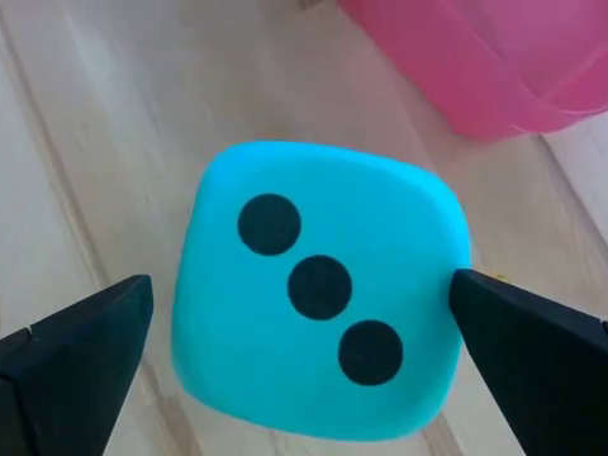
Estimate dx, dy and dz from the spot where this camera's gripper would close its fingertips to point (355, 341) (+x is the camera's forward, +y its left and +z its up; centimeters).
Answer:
(0.0, -1.1, -1.2)

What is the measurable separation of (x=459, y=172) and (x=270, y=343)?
0.129 metres

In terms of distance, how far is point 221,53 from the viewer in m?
0.198

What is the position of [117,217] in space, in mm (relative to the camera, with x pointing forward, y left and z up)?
(195, 92, 5)

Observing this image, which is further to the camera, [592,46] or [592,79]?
[592,46]

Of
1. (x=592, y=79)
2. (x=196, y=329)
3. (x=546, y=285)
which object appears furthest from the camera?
(x=546, y=285)

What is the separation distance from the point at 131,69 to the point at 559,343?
8.10 inches

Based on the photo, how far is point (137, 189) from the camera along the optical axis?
0.196 m

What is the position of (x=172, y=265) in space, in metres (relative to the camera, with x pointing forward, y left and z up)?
(0.194, 0.063, -0.018)

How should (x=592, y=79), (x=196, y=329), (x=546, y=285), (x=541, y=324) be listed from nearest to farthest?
(x=541, y=324) < (x=196, y=329) < (x=592, y=79) < (x=546, y=285)

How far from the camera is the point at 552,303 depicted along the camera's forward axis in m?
0.088

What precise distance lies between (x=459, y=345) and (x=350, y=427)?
0.036 meters

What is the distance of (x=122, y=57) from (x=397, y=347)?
187 mm

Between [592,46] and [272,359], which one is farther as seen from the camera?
[592,46]

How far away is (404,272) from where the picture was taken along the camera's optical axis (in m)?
0.112

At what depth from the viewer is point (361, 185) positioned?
11.3cm

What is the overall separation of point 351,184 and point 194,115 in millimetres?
115

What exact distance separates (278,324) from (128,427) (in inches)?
5.15

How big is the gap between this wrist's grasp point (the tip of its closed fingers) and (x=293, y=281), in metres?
0.006

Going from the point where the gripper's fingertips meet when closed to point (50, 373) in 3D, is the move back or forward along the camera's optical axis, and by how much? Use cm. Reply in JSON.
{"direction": "back", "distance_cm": 4.8}

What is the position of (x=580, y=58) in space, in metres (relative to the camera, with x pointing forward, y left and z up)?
(0.193, -0.124, 0.076)

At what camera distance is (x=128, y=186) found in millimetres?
196

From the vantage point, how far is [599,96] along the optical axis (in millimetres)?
137

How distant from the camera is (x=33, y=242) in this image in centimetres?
19.5

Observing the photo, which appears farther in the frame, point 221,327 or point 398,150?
point 398,150

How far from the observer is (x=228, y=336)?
109 mm

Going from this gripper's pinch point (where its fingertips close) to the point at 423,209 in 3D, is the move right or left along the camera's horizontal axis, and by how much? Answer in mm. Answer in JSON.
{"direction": "right", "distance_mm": 30}
